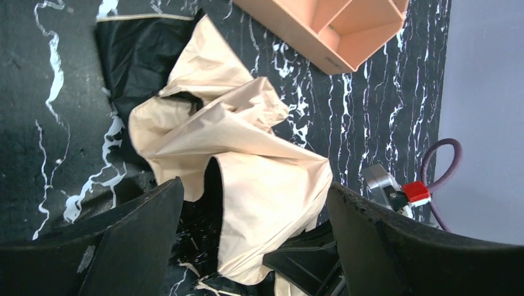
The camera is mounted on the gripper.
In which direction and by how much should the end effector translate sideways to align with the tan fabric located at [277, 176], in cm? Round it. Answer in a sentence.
I need to move sideways to line up with the tan fabric located at [277, 176], and the move is 2 centimetres to the right.
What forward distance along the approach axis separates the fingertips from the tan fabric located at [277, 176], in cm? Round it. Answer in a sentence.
The forward offset of the tan fabric located at [277, 176] from the gripper's fingertips along the gripper's pointing direction is 4 centimetres.
